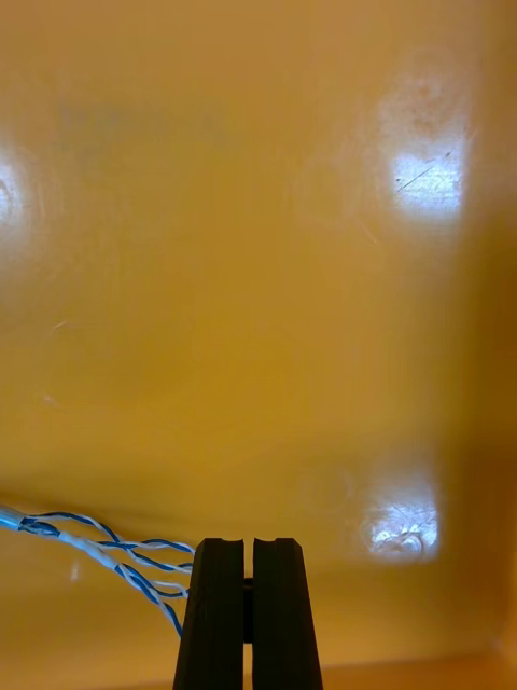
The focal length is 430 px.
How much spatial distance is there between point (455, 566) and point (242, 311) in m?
0.13

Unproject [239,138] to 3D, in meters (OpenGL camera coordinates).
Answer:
(-0.003, 0.060, -0.123)

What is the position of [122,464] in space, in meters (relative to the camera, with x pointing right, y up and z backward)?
(-0.043, -0.041, -0.145)

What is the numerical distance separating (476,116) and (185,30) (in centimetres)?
8.8

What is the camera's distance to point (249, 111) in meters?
0.12

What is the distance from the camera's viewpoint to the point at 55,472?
0.14 metres

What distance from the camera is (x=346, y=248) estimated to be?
0.435ft

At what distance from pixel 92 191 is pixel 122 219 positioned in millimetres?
11

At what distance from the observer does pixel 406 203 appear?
131 mm

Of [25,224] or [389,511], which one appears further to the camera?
[389,511]

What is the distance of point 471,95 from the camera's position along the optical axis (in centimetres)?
12.5

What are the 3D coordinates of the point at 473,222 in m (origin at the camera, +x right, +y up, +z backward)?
(0.071, 0.039, -0.134)

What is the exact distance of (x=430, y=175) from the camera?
12.9 cm

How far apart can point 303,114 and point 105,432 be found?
117 mm

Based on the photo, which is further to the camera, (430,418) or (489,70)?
(430,418)

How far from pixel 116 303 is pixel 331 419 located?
0.08 meters

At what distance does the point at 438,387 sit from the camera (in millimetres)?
146

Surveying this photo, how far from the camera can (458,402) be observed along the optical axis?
0.15 m

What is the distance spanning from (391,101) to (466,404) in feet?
0.33

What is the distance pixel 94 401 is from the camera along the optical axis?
5.45 inches

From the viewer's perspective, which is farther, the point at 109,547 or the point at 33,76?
the point at 109,547
